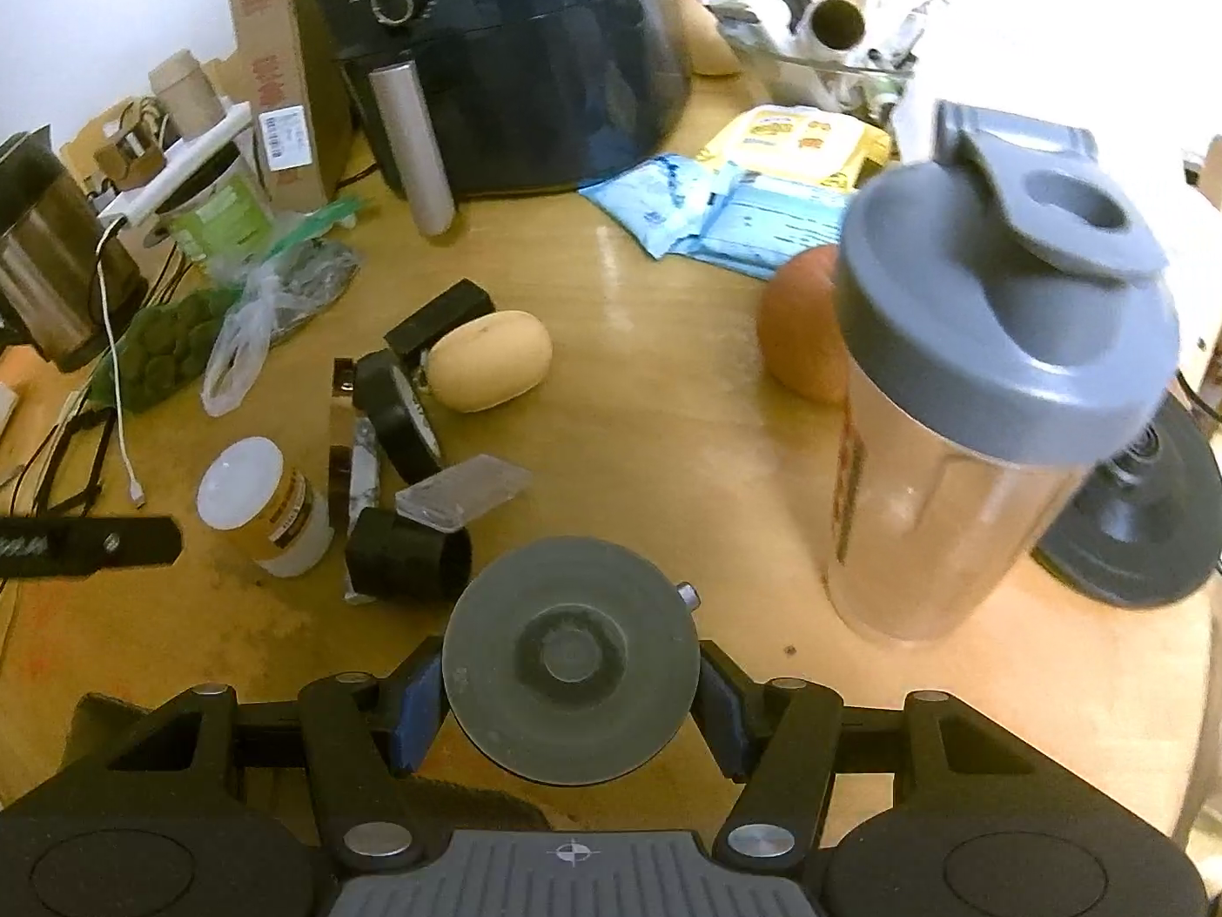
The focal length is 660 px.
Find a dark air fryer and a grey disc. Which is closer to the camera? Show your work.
Dark air fryer: pixel (504, 30), depth ≈ 35.9 cm
Grey disc: pixel (572, 650), depth ≈ 11.6 cm
Depths: 11.6 < 35.9
Closer to the camera: grey disc
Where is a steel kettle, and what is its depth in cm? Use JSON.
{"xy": [45, 258], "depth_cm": 48.5}
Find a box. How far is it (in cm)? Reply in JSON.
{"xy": [301, 104], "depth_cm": 45.7}
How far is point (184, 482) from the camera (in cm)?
40.2
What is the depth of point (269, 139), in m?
0.474
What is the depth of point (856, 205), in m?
0.138
